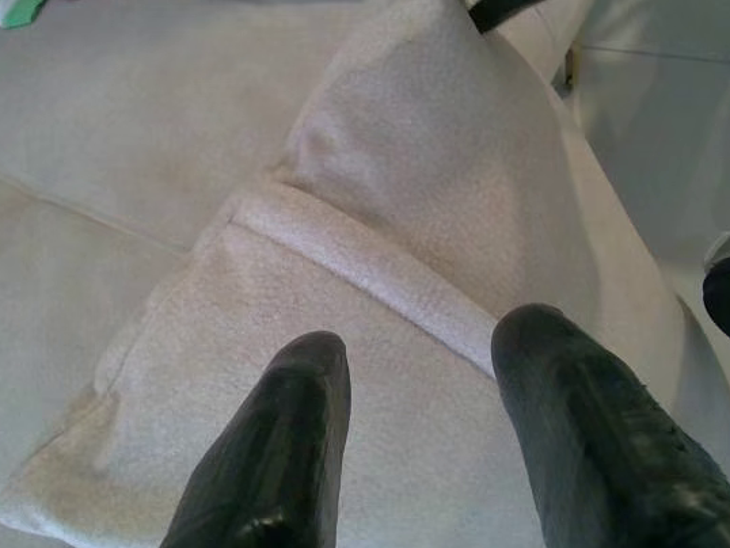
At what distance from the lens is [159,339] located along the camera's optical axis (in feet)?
0.622

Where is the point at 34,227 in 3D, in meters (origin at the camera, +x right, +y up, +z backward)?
(-0.231, 0.033, -0.385)

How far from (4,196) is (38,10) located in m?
0.224

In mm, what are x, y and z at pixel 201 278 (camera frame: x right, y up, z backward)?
(-57, -2, -193)

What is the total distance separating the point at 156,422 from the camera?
183 mm

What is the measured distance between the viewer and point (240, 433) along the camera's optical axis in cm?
6.8

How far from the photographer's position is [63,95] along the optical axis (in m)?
0.447

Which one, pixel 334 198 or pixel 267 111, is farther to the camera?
pixel 267 111

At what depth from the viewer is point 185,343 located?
18.7 cm

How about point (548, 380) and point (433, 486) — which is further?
point (433, 486)

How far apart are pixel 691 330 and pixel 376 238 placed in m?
0.258

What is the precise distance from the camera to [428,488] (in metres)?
0.182

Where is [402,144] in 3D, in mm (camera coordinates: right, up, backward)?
(13, 46, -198)

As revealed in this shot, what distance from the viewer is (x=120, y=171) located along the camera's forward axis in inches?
15.10

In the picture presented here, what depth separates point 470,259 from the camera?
198 millimetres

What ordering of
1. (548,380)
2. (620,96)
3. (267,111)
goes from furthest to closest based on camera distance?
(620,96) > (267,111) > (548,380)

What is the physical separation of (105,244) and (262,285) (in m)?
0.215

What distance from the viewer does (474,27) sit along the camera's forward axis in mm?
218

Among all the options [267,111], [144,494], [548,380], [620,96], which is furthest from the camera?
[620,96]

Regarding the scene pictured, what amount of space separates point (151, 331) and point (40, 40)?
0.444 m

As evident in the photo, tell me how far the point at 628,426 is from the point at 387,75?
0.170m

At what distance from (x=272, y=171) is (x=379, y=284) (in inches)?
2.38
